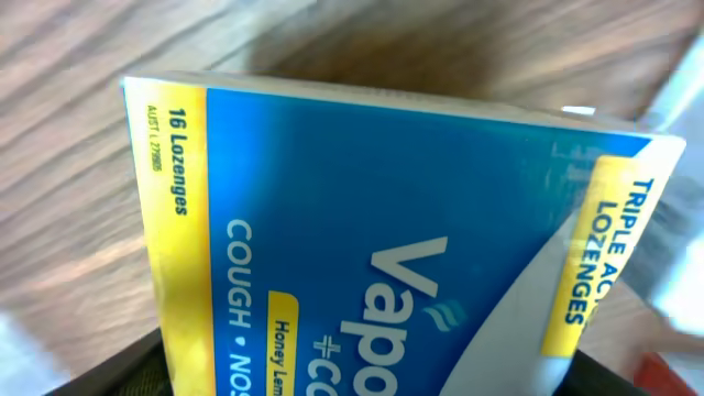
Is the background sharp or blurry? Blurry
Tell me: the lozenge box at (384, 242) or the spot at (631, 15), which is nearer the camera? lozenge box at (384, 242)
Is the spot at (509, 134) out past 0.9 inches from the camera? yes
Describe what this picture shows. A blue, yellow and white box of lozenges is seen up close, turned sideways, above a blurry brown wood-grain surface, with a bit of something red in the lower right corner.
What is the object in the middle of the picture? A box of lozenges
